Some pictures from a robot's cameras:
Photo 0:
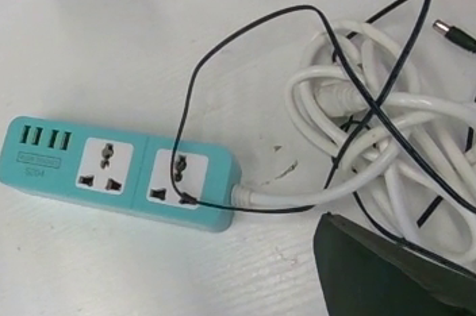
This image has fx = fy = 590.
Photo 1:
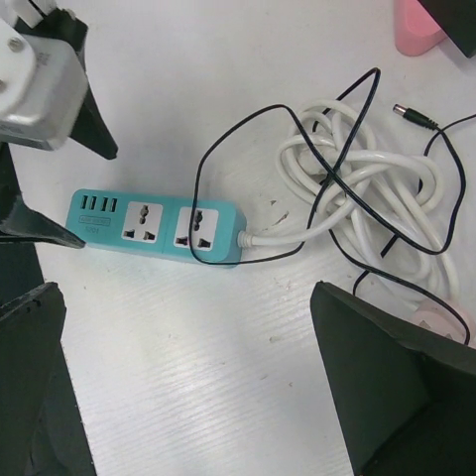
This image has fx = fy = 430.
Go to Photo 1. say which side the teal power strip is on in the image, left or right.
left
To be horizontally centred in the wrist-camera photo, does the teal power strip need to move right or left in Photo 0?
right
